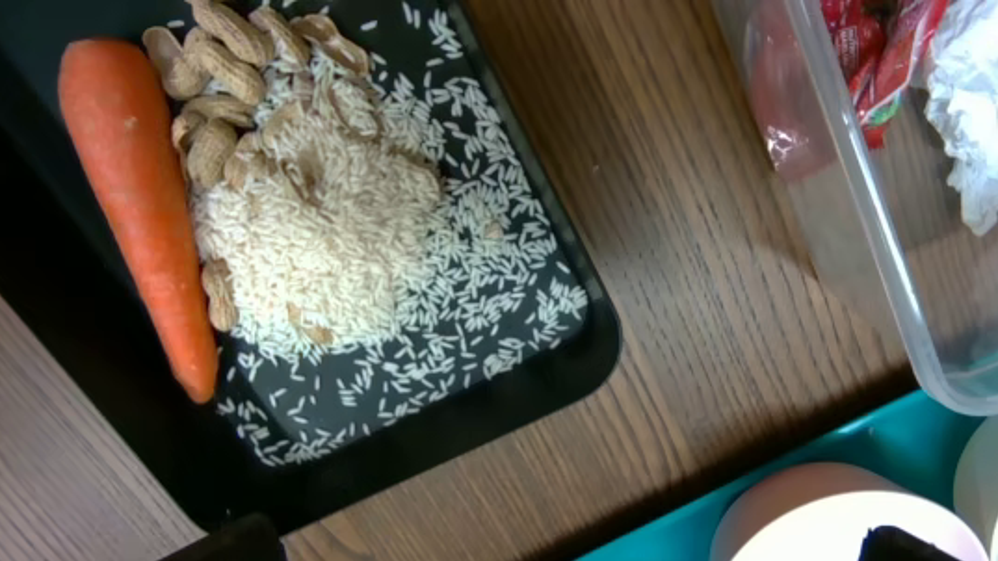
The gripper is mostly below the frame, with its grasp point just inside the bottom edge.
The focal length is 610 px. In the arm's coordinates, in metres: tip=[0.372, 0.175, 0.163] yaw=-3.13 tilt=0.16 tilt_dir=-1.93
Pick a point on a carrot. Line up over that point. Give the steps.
Carrot: pixel (110, 86)
Spot straight below the gripper: (548, 297)
Gap right in the picture: about -0.144 m
Gap up in the picture: about 0.079 m
Picture right, in the arm's axes = (cos(yaw), sin(yaw)) = (cos(-3.13), sin(-3.13)) = (-1.000, -0.012)
Picture up, in the arm's axes = (-sin(yaw), cos(yaw)) = (0.012, -1.000)
Move = gap right * picture right + gap up * picture up = -0.144 * (-1.000, -0.012) + 0.079 * (0.012, -1.000) = (0.145, -0.077) m
New position = tip + move = (0.372, 0.175) + (0.145, -0.077) = (0.517, 0.098) m
Distance to move = sqrt(0.145^2 + (-0.077)^2) = 0.164 m
Lined up already (within 0.02 m)? 0.164 >= 0.02, so no
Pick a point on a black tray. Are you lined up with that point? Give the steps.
Black tray: pixel (47, 259)
Spot straight below the gripper: (548, 297)
Gap right in the picture: about -0.188 m
Gap up in the picture: about 0.019 m
Picture right, in the arm's axes = (cos(yaw), sin(yaw)) = (cos(-3.13), sin(-3.13)) = (-1.000, -0.012)
Picture up, in the arm's axes = (-sin(yaw), cos(yaw)) = (0.012, -1.000)
Move = gap right * picture right + gap up * picture up = -0.188 * (-1.000, -0.012) + 0.019 * (0.012, -1.000) = (0.188, -0.017) m
New position = tip + move = (0.372, 0.175) + (0.188, -0.017) = (0.560, 0.158) m
Distance to move = sqrt(0.188^2 + (-0.017)^2) = 0.189 m
Lined up (within 0.02 m)? 0.189 >= 0.02, so no
